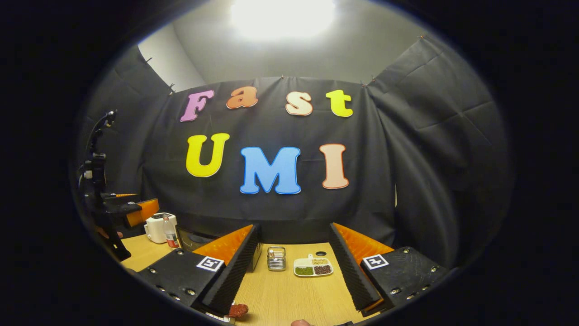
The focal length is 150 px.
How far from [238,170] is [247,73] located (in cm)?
189.6

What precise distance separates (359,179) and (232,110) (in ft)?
3.15

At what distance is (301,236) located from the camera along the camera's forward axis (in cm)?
71.9

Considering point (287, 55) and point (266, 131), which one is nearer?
point (266, 131)

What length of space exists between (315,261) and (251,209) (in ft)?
1.49

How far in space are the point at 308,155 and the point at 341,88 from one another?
0.70 metres

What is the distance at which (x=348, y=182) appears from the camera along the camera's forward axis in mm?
774

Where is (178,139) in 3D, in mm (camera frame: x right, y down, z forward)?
(-823, -220, 813)

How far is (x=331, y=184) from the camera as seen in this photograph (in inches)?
30.58

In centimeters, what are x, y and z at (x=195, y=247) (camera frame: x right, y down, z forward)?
(-38.1, 36.7, 39.6)

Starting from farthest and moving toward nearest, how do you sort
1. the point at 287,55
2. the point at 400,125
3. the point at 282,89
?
the point at 287,55 > the point at 282,89 > the point at 400,125

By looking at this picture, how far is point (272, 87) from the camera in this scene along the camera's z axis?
3.043 ft

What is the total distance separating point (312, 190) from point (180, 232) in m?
0.70

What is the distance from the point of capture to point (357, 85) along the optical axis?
94.0 centimetres

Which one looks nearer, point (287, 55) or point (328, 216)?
point (328, 216)

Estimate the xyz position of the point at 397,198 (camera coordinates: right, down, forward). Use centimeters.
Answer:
(61.5, 21.1, 65.2)

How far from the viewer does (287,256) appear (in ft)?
1.84

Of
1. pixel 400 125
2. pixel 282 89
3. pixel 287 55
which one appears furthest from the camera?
pixel 287 55

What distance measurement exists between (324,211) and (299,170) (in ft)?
0.95

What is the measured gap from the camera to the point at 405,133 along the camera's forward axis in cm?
61.4

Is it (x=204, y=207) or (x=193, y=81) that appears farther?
(x=193, y=81)

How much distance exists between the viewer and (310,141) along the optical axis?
0.83 meters

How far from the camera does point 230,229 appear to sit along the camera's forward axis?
714 millimetres
